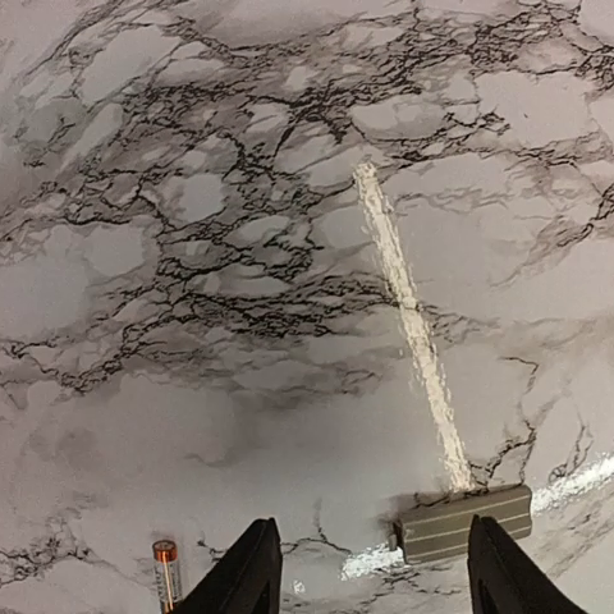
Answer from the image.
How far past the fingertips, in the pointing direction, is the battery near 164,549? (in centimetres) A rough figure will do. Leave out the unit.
3
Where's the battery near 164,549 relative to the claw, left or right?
left
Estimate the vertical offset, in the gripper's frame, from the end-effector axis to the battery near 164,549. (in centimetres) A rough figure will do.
7 down
